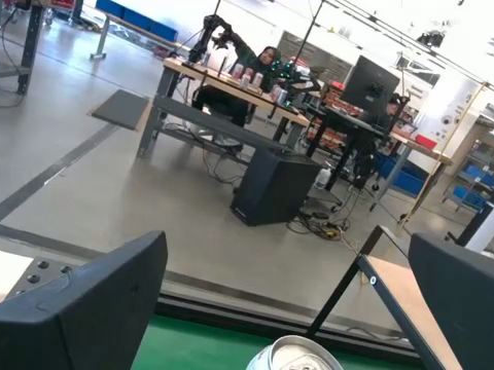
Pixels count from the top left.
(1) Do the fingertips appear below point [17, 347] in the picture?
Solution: No.
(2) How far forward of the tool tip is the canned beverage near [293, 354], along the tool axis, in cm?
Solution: 18.1 cm.
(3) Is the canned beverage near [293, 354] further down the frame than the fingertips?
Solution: Yes.
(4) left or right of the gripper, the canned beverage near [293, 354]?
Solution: Right.
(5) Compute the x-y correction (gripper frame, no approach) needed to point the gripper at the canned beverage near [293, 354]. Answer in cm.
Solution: 2.7 cm to the right, 23.7 cm down.
